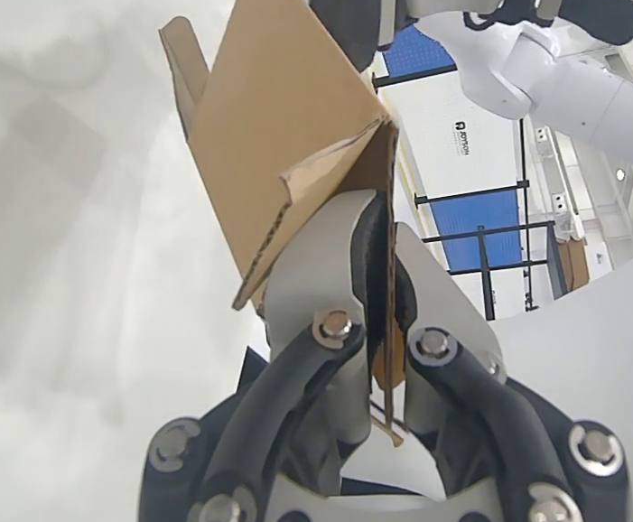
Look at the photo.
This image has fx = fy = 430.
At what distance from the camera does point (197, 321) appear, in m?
0.349 meters
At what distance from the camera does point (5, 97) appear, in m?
0.222 meters
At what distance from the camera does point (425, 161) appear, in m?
3.796 meters
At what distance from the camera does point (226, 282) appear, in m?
0.389 meters
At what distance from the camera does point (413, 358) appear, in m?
0.081 meters
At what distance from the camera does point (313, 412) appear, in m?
0.085 meters
